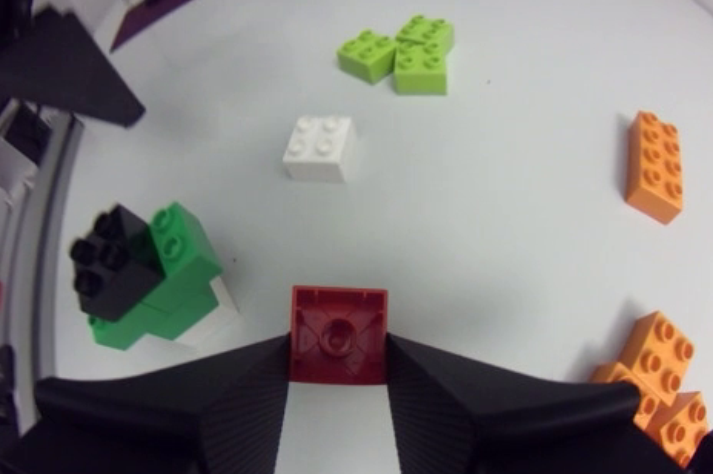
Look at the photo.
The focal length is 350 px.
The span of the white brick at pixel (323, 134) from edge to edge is 0.033 metres.
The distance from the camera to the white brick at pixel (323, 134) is 0.177 metres.
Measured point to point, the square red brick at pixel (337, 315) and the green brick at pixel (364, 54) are 0.166 metres apart.
